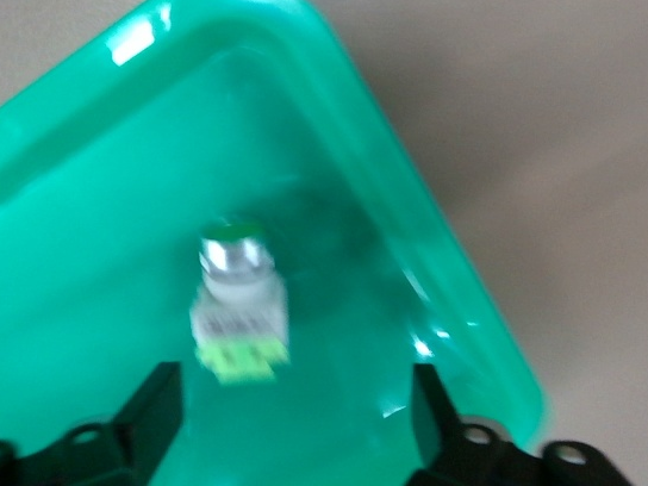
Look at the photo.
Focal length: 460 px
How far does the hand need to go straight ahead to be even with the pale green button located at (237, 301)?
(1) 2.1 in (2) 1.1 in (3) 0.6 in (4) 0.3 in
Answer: (2) 1.1 in
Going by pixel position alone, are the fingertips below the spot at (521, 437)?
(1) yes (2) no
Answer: (2) no
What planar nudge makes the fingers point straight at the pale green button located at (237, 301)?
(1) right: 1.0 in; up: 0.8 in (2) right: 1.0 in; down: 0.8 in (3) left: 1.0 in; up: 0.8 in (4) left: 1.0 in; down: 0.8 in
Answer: (3) left: 1.0 in; up: 0.8 in
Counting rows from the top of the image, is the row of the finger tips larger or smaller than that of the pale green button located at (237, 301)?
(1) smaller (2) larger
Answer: (2) larger
